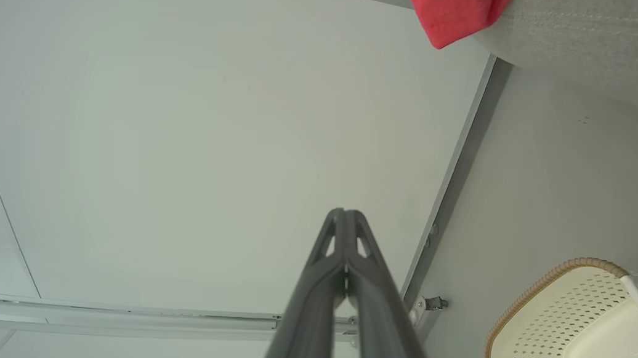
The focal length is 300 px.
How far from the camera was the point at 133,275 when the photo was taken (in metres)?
0.969

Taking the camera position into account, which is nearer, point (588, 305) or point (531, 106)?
point (588, 305)

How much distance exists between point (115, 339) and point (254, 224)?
0.514 m

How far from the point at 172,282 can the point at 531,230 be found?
1.021 m

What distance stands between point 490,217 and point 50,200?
1158 millimetres

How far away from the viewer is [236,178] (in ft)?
2.677

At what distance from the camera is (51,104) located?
2.351 feet

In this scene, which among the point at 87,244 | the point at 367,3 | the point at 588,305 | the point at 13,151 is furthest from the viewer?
the point at 87,244

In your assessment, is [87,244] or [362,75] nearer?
[362,75]

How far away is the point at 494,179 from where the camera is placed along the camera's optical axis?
0.728 meters

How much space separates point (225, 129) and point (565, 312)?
759mm

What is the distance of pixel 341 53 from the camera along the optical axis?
0.676 meters

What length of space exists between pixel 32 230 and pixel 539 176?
1.314 metres

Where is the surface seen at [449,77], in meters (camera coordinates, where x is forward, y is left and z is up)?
(0.696, -0.304, 0.237)

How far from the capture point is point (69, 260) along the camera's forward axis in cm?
92.9

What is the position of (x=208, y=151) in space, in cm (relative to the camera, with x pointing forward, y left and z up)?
(78.2, 27.8, 6.8)

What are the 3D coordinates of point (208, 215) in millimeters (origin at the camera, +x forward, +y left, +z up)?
(870, 312, -105)

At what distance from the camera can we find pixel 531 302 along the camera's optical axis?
416mm

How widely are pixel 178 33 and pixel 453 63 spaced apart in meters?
0.607

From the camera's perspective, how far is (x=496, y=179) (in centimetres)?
71.8

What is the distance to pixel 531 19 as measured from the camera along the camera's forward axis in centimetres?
24.6

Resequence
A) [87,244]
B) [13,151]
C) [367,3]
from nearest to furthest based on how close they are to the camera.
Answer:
[367,3] < [13,151] < [87,244]
